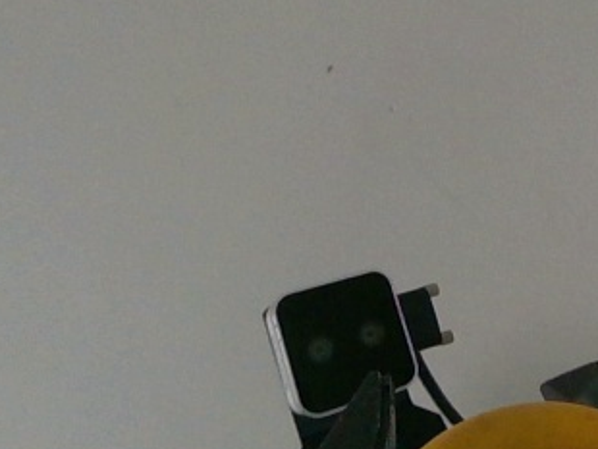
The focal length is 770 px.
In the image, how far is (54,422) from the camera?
821 mm

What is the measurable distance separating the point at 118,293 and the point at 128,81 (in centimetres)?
20.7

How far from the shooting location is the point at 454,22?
71.4 cm

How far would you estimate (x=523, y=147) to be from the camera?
0.719 m

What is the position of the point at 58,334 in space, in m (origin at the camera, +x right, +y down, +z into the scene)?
(-0.233, 0.108, 0.808)

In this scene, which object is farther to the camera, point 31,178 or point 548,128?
point 31,178

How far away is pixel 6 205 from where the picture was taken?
0.797m

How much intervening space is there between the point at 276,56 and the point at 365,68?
8.5 centimetres

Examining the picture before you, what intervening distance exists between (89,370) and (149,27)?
343 mm

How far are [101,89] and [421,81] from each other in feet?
1.003

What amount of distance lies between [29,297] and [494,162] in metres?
0.475

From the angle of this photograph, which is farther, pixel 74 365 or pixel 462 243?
pixel 74 365

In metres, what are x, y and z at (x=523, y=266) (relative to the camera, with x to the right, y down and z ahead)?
(0.220, 0.042, 0.732)

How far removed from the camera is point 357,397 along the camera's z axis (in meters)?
0.091

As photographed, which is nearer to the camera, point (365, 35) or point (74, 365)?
point (365, 35)

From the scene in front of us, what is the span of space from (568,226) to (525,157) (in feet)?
0.263

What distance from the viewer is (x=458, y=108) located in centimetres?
72.3

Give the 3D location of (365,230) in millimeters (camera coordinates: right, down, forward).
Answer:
(66, 5, 750)

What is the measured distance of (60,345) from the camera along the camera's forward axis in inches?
31.84

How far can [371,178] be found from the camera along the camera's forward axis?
743mm

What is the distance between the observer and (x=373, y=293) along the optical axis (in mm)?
255
